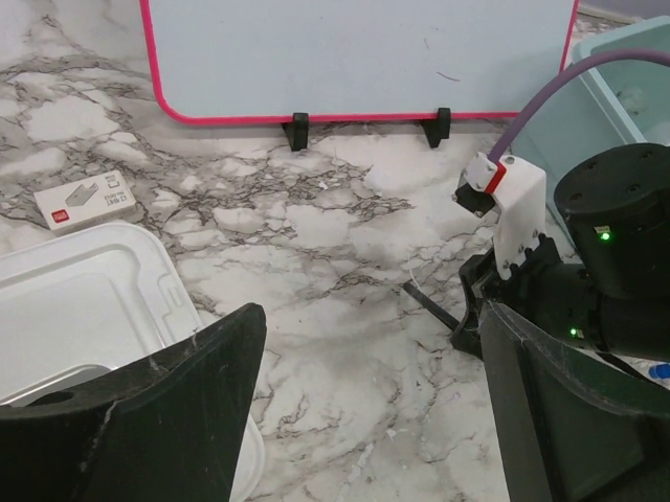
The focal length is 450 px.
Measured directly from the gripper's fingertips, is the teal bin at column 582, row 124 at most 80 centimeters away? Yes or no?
Yes
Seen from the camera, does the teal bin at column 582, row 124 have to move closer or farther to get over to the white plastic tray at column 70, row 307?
Closer
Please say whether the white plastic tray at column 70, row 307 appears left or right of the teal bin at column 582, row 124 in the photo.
Left
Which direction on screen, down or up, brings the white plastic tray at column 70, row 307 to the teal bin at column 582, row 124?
Up
